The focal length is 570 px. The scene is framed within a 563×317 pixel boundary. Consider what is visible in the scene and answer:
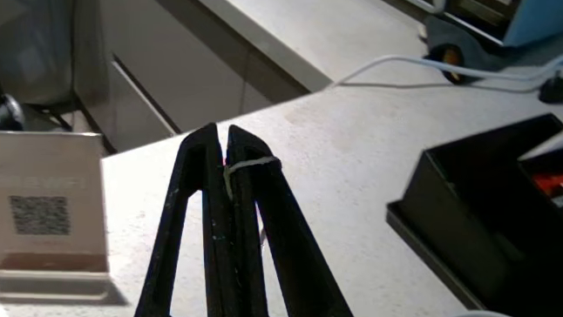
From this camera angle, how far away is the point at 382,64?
0.807m

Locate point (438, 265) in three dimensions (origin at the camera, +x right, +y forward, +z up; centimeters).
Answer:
(13.5, 52.9, -9.5)

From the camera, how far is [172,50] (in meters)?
1.180

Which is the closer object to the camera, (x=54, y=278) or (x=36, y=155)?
(x=36, y=155)

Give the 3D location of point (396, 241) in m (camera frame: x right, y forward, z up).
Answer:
(0.105, 0.559, -0.079)

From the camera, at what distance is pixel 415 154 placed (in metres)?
0.664

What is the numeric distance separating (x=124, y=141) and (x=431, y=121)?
1.086 metres

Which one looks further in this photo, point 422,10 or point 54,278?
point 422,10

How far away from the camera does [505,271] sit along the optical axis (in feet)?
1.553

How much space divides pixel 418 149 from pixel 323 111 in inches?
4.53

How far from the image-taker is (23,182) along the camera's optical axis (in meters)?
0.391

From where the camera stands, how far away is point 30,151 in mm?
373

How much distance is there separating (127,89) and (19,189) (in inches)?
43.93

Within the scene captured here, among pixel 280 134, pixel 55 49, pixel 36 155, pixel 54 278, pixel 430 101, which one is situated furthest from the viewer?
pixel 55 49

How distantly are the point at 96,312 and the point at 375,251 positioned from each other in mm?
258

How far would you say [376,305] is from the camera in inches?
19.61

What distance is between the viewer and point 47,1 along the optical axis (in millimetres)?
1670

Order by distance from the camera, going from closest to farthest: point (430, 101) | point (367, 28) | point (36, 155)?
point (36, 155) → point (430, 101) → point (367, 28)

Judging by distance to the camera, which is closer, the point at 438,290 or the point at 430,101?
the point at 438,290

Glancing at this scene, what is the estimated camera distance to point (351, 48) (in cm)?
83.4

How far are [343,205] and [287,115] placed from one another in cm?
15.3

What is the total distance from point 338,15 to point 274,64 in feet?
0.411

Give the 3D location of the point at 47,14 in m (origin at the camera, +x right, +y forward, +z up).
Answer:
(-0.729, 1.692, 0.454)
